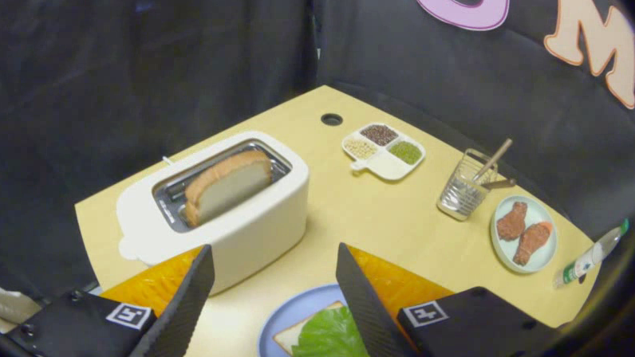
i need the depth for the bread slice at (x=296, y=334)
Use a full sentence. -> The depth of the bread slice at (x=296, y=334) is 10.4 inches.
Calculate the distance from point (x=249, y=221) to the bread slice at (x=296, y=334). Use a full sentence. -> The real-world distance between point (x=249, y=221) and the bread slice at (x=296, y=334) is approximately 7.1 inches.
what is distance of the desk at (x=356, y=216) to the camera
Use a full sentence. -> The estimated depth of the desk at (x=356, y=216) from the camera is 17.6 inches.
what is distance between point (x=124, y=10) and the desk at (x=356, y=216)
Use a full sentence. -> The segment joining point (x=124, y=10) and the desk at (x=356, y=216) has a length of 29.5 inches.
